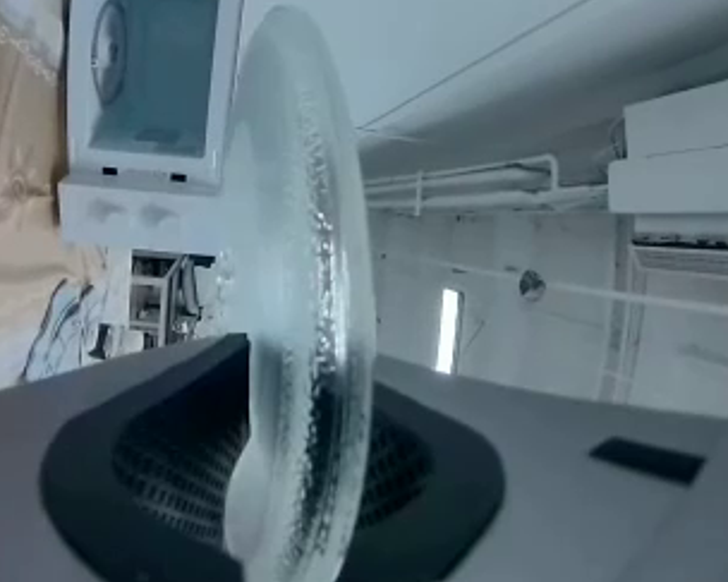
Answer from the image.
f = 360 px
depth of the surface at (8, 32)
Use m. Leave out the unit.

0.175

What's the depth to the surface at (101, 190), in m? Leave out the unit.

0.378

How far is the surface at (106, 46) from where the picture was taken, in m? Leave out the unit.

0.360

How far into the scene is the surface at (116, 63), counting from the camera, in m? Leave out the unit.

0.413

Find the distance between the surface at (161, 377) and the camera. Use m. Leave out the unit.

0.081

what's the real distance the surface at (116, 63) to the surface at (161, 377)
Use m. Leave out the unit.

0.615

